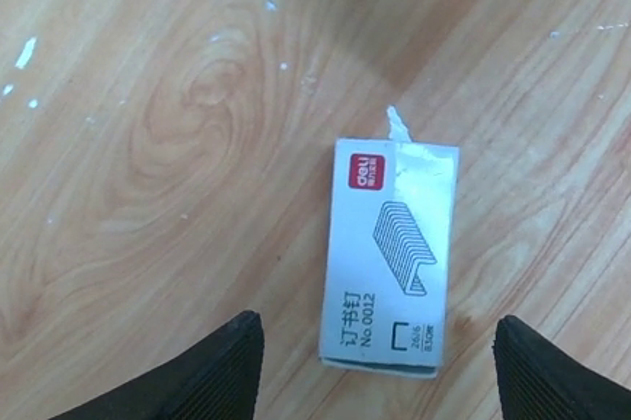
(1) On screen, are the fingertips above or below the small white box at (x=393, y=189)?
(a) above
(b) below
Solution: (b) below
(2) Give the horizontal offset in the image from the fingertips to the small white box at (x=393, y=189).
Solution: 0.3 centimetres to the right
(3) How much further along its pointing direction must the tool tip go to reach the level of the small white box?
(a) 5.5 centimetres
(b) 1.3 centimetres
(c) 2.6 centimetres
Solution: (c) 2.6 centimetres
